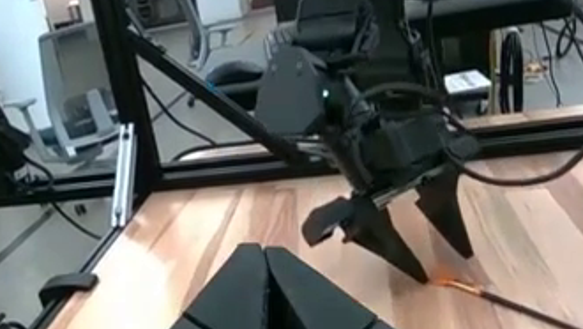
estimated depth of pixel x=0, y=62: 343.3 centimeters
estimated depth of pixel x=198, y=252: 63.4 centimeters
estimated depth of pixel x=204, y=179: 82.8 centimeters
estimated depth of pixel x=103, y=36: 76.4 centimeters
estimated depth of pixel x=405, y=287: 52.2 centimeters
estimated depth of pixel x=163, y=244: 66.5 centimeters
